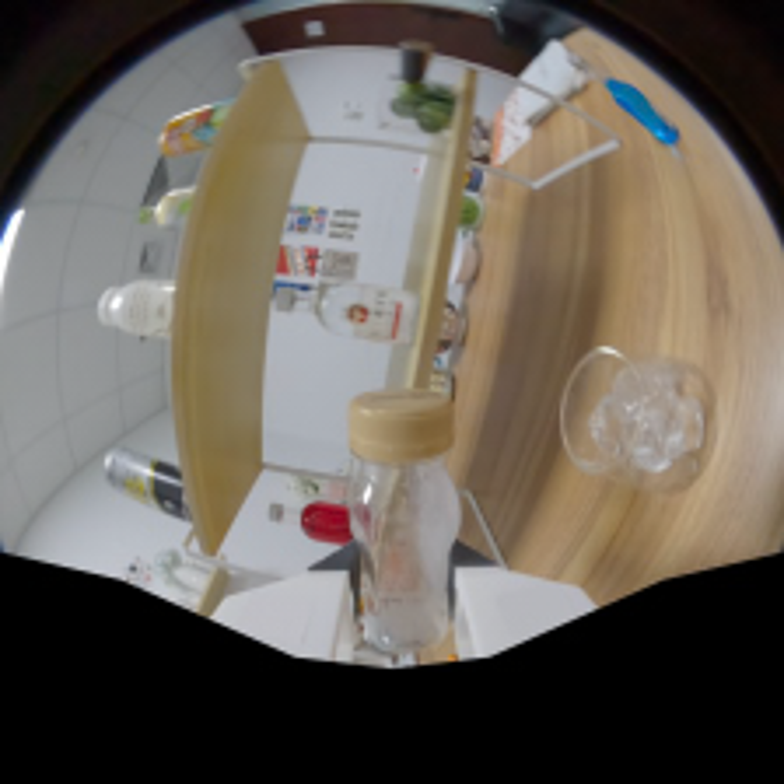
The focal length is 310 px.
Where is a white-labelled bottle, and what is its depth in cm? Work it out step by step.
Pixel: (379, 313)
Endpoints: (342, 333), (349, 284)
Apparent size = sqrt((349 - 342)^2 + (333 - 284)^2) = 49 px
Physical size ≈ 3.2 cm
Depth = focal length * physical size / apparent size = 310 * 3.2 / 49 = 20.2 cm
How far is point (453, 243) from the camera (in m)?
0.165
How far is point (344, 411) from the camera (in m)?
2.137
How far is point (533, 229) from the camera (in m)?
0.338
